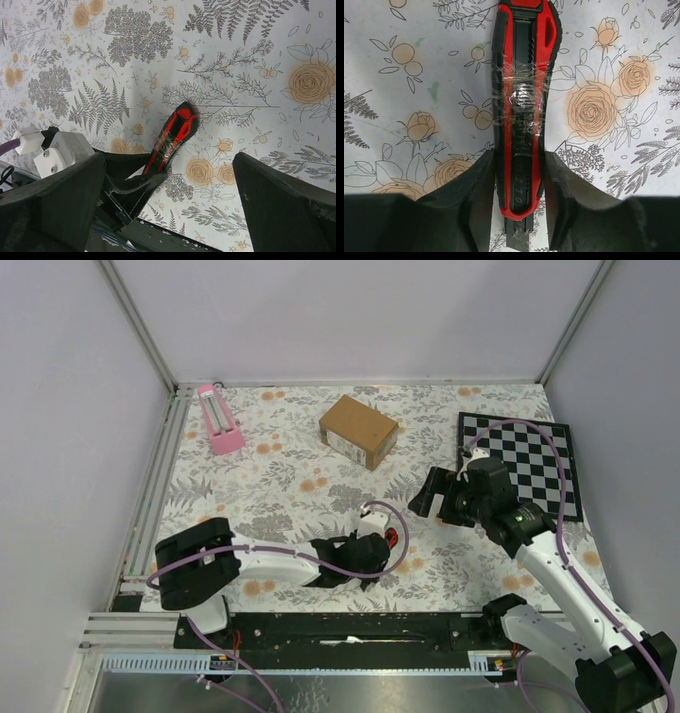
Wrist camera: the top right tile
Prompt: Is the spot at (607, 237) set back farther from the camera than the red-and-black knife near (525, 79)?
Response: No

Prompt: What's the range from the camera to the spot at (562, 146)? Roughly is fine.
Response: 161 millimetres.

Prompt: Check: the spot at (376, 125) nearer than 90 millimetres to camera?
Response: No

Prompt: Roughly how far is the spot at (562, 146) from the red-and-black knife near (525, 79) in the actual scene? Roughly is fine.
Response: Looks like 59 millimetres.

